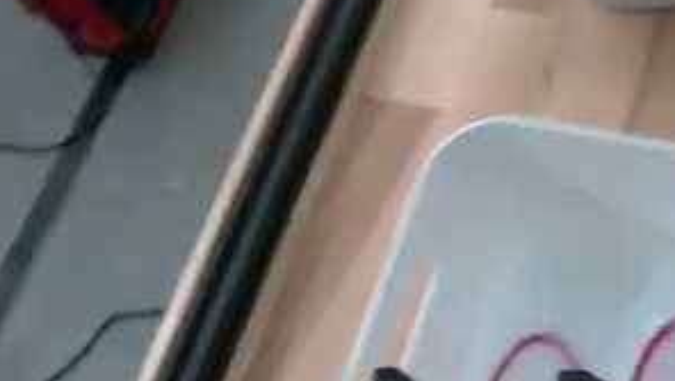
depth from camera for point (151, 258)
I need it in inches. The depth is 57.8 inches.
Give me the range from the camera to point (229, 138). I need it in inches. 59.7 inches.
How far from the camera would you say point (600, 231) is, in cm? It's 25.2 centimeters away.
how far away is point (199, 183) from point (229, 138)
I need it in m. It's about 0.108 meters.
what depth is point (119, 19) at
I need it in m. 1.587 meters, roughly.
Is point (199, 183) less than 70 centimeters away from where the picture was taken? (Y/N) N
